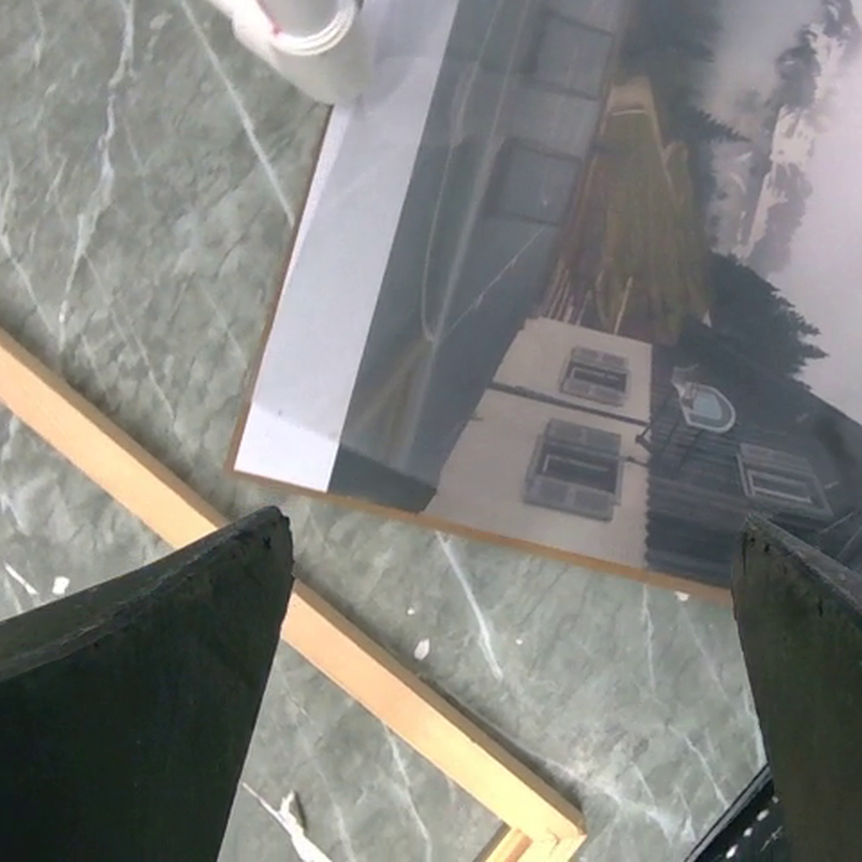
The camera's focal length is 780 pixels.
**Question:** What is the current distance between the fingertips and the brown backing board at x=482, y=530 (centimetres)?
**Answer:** 15.9 cm.

